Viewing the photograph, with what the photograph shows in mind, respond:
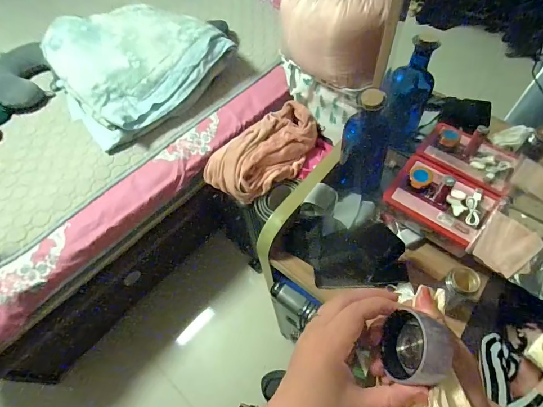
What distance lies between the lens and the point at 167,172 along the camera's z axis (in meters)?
1.12

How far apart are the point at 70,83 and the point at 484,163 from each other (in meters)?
1.20

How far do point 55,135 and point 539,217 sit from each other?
139.6 cm

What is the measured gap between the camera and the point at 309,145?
3.271ft

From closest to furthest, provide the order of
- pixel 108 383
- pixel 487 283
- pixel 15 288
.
pixel 487 283, pixel 15 288, pixel 108 383

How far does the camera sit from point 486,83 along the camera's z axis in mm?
2163

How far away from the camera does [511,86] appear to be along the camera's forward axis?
2.13 metres

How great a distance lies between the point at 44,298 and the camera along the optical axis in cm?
102.6

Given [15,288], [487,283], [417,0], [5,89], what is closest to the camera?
[487,283]

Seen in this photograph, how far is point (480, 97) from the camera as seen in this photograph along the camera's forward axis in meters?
2.12

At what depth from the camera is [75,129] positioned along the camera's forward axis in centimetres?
120.5

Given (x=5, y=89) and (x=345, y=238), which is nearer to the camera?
(x=345, y=238)

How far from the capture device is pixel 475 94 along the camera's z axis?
2.14m

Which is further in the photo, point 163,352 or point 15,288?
point 163,352

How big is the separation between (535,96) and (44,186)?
1.59m

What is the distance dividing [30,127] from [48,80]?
0.20m

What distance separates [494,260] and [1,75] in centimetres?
159.2

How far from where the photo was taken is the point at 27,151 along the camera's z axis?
3.776 feet

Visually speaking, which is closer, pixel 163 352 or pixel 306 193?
pixel 306 193

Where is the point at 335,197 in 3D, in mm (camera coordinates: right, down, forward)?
(146, -15, 761)

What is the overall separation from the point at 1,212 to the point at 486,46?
8.198 ft

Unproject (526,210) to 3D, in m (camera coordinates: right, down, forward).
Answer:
(0.505, 0.014, 0.642)

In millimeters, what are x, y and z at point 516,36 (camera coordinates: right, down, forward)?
(1376, -939, 1823)
